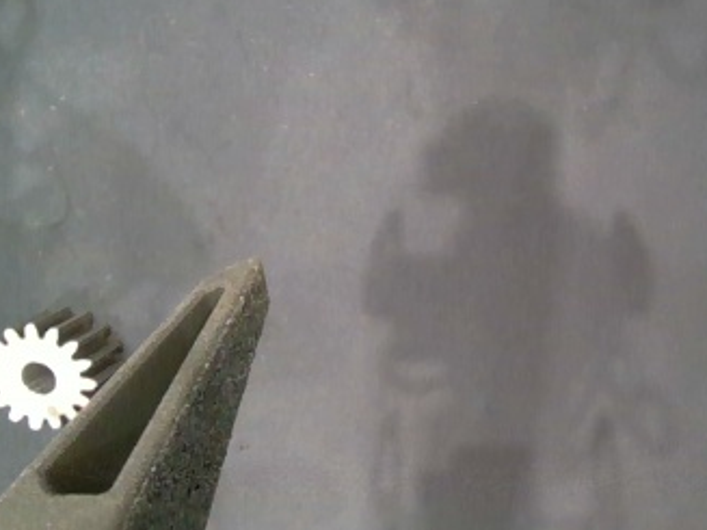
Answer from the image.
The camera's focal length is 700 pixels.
1. Give me the depth of the spot at (401, 239). Give it in mm. Format: JSON
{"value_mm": 329}
2. Give me the depth of the spot at (72, 210). Give it in mm. Format: JSON
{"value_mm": 351}
3. Give me the depth of the spot at (656, 239). Give it in mm. Format: JSON
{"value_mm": 309}
4. Give me the depth of the spot at (163, 381). Give it in mm. Format: JSON
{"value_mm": 102}
5. Give me the depth of the spot at (44, 280). Give it in mm. Format: JSON
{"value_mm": 360}
6. Give me the depth of the spot at (567, 11). Give it in mm. Format: JSON
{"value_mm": 297}
7. What's the spatial distance between the spot at (656, 239) and the spot at (44, 280)? Give it in mm. Format: JSON
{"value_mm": 289}
